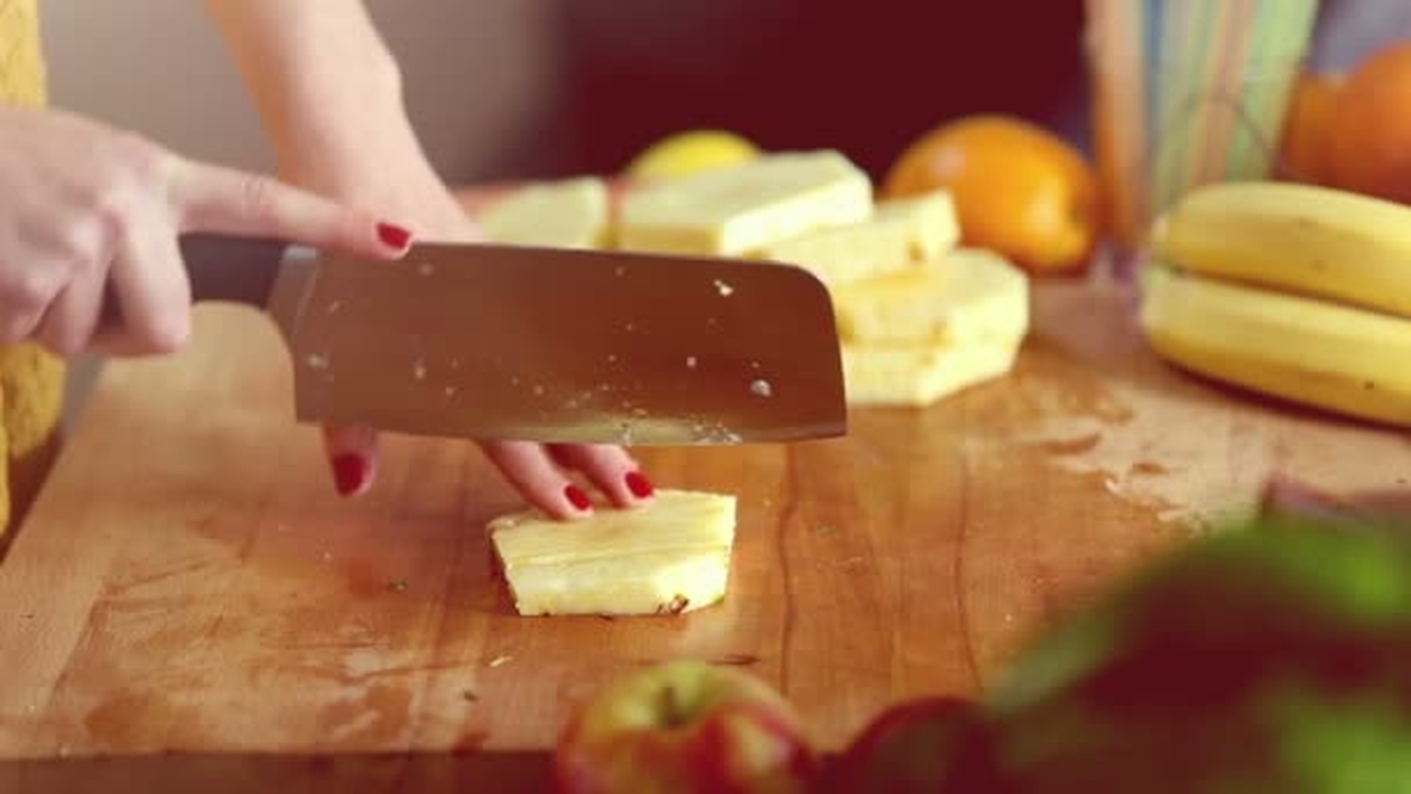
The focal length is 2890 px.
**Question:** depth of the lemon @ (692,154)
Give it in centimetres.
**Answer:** Close to 127.2 centimetres.

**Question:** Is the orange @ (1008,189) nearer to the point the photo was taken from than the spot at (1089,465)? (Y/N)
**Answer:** N

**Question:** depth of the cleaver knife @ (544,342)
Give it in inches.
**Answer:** Roughly 37.0 inches.

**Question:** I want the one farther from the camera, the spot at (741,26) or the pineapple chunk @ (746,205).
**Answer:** That's the spot at (741,26).

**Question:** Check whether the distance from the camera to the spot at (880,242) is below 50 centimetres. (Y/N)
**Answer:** N

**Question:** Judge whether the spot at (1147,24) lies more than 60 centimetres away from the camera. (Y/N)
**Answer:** Y

